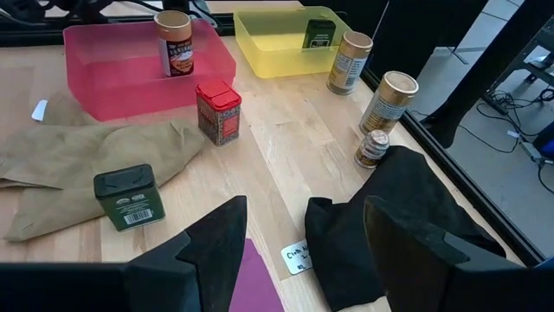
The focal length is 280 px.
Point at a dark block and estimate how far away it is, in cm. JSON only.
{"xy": [130, 198], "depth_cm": 30.4}
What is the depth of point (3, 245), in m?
0.313
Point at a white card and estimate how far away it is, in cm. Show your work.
Position in the image: (298, 258)
Edges: (292, 245), (303, 270)
Size in the image = sqrt((303 - 292)^2 + (270 - 245)^2) = 27 px
Physical size ≈ 3.4 cm
Depth = focal length * physical size / size in the image = 280 * 3.4 / 27 = 35.3 cm
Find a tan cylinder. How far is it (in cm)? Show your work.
Position in the image: (173, 43)
Edges: (160, 45), (192, 40)
Size in the image = sqrt((192 - 160)^2 + (45 - 40)^2) = 32 px
Physical size ≈ 5.5 cm
Depth = focal length * physical size / size in the image = 280 * 5.5 / 32 = 48.1 cm
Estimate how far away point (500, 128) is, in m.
2.120
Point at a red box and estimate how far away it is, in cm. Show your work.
Position in the image: (219, 110)
Edges: (218, 80), (218, 146)
Size in the image = 146 - 80 = 66 px
Physical size ≈ 10.1 cm
Depth = focal length * physical size / size in the image = 280 * 10.1 / 66 = 42.8 cm
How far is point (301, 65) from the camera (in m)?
0.596
